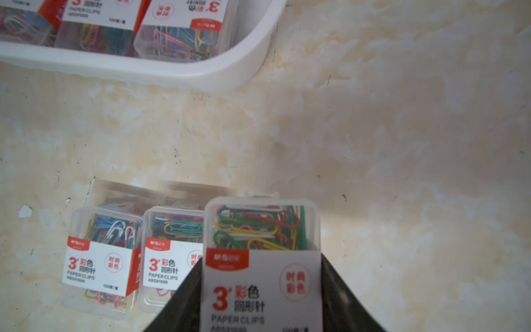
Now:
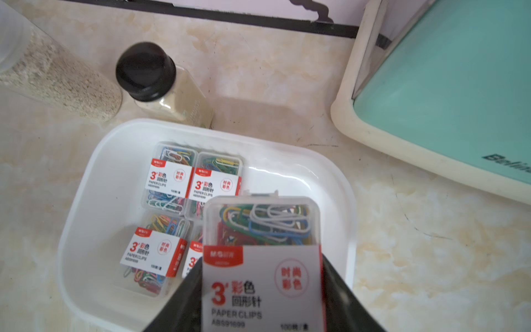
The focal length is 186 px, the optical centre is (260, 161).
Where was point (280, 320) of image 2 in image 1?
moved
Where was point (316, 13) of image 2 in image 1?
out of view
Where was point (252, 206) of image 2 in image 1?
moved
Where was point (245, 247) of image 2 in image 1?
moved
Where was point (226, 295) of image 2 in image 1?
moved
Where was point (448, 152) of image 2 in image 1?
out of view
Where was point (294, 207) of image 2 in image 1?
moved
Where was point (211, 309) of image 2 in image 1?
moved
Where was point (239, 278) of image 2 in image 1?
moved
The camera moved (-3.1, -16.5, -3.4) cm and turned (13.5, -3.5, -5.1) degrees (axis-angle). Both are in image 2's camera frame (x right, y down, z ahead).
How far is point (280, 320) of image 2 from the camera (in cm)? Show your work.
Same point in image 1: it moved, so can't triangulate
Depth by eye ≈ 7.3 cm
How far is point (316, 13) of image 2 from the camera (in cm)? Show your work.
Same point in image 1: out of view, so can't triangulate
Depth by eye ≈ 27.1 cm
